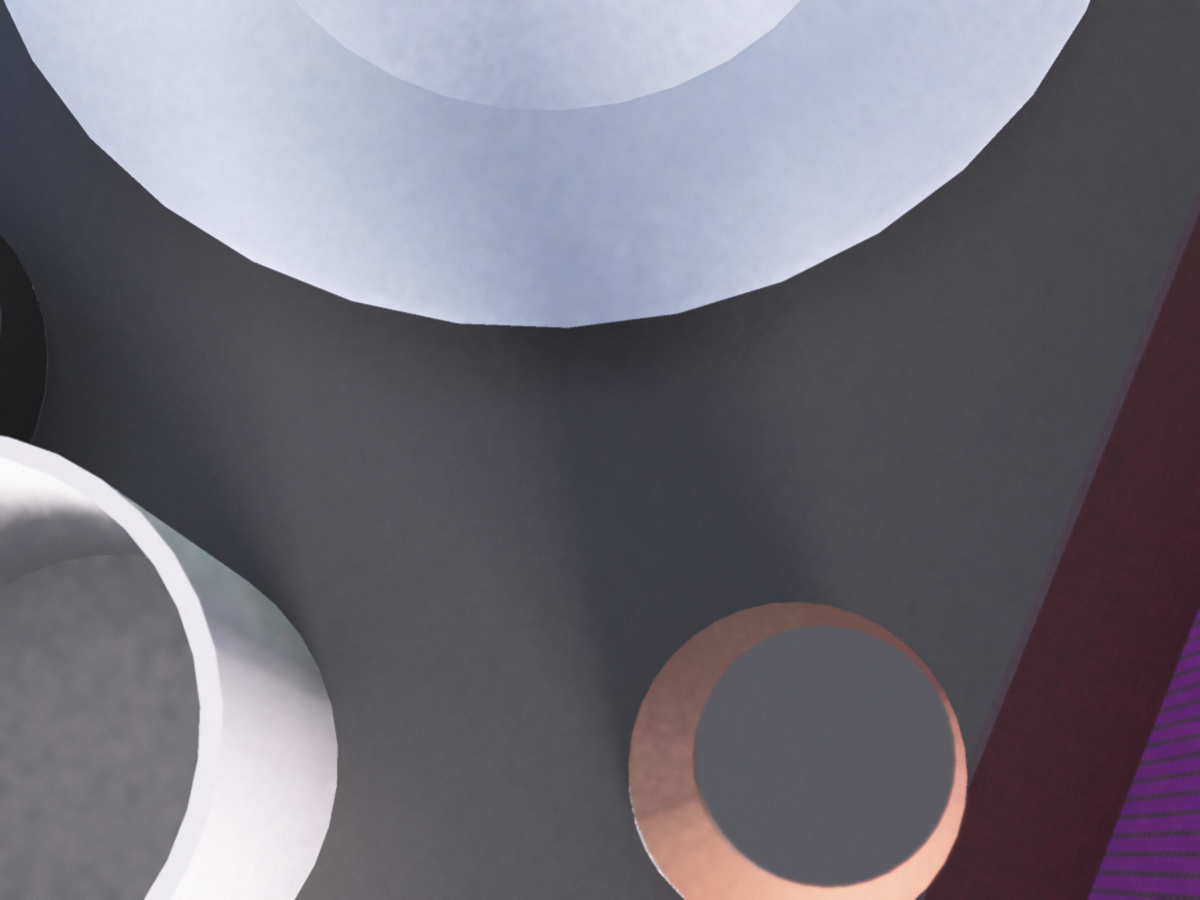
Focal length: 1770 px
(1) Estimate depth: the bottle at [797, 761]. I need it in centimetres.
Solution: 20.5 centimeters
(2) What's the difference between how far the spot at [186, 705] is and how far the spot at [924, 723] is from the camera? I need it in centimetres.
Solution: 12.3 centimeters
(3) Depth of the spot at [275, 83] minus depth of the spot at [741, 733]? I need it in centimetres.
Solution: 14.4 centimeters
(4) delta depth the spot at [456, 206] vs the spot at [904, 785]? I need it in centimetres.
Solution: 13.6 centimeters
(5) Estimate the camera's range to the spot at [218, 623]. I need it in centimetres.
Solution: 25.1 centimeters
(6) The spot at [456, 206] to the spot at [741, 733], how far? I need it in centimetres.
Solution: 16.2 centimeters
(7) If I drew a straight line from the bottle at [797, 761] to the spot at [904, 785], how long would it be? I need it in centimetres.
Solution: 1.2 centimeters
